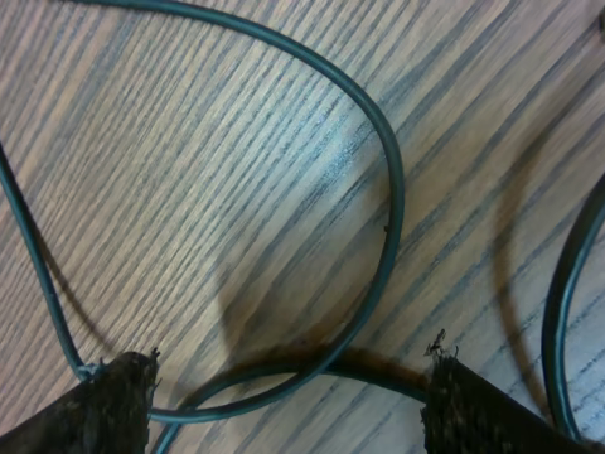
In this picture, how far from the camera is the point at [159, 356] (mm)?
The camera is 146 mm from the point at [159, 356].

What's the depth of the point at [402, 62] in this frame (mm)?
115 mm, roughly.

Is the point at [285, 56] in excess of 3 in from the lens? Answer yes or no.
Yes.

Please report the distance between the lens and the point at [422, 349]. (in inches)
About 4.9 in.

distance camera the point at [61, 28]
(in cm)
Its depth is about 13.8 cm.

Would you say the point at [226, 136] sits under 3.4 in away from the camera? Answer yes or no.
No.

